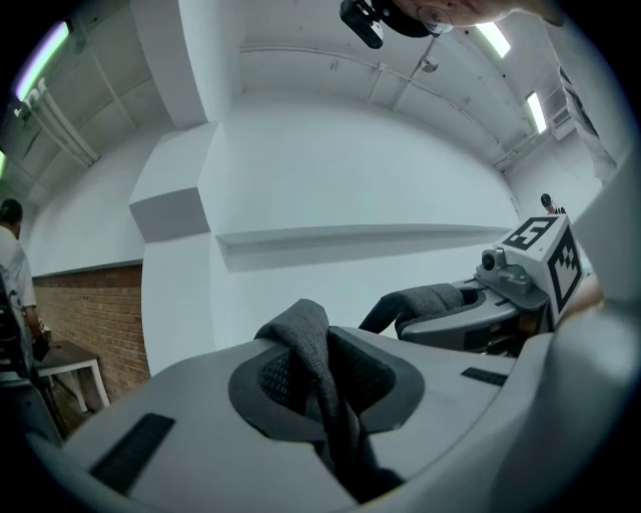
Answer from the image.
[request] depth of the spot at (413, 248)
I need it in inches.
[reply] 36.0 in
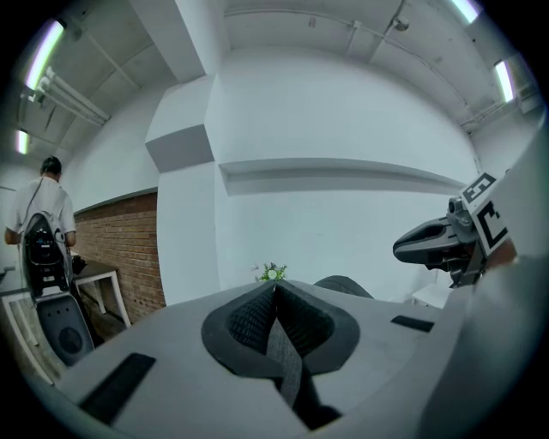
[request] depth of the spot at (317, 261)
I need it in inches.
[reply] 31.0 in
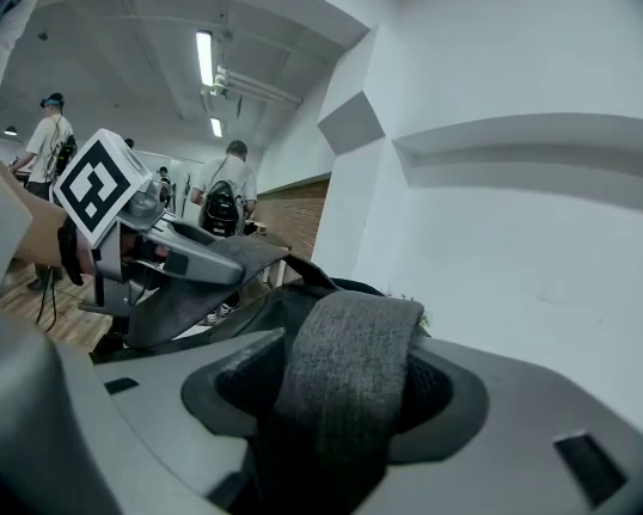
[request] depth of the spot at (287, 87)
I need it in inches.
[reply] 99.3 in
